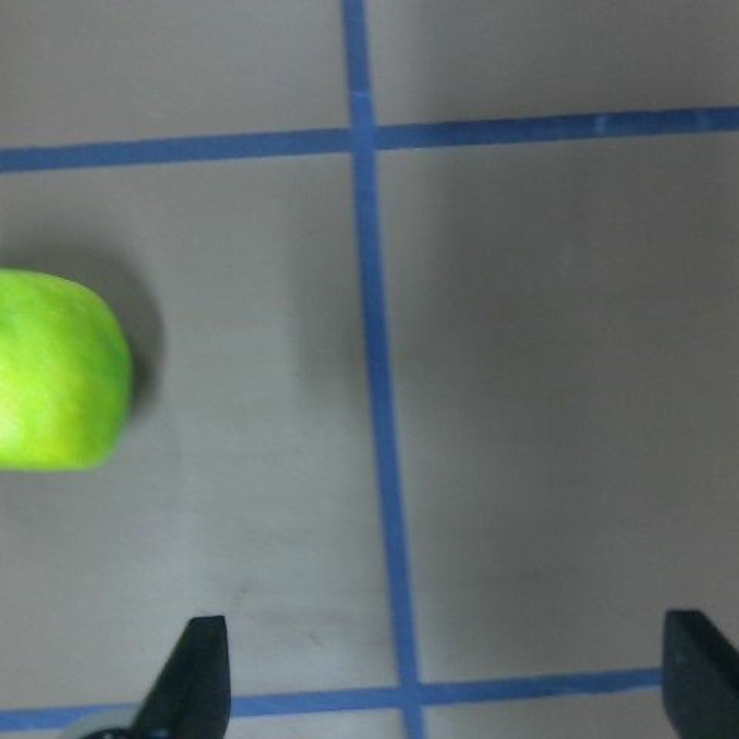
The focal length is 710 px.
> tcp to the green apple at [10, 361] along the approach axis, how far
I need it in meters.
Around 0.075 m forward.
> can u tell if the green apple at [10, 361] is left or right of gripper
Going by the photo, left.
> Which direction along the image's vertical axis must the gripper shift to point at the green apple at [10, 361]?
The gripper should go up.
